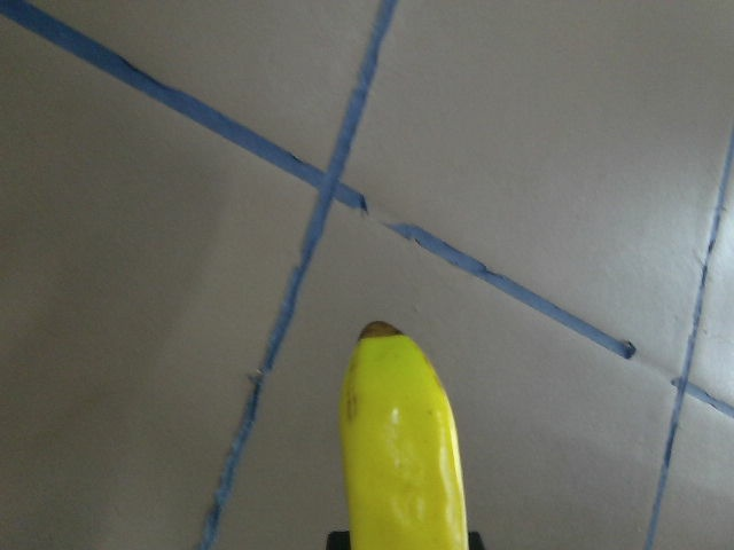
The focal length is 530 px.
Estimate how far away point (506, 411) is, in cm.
37.2
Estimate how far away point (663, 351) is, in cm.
47.4
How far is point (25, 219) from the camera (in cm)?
22.1
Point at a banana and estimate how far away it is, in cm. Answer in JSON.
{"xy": [396, 418], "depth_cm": 14.6}
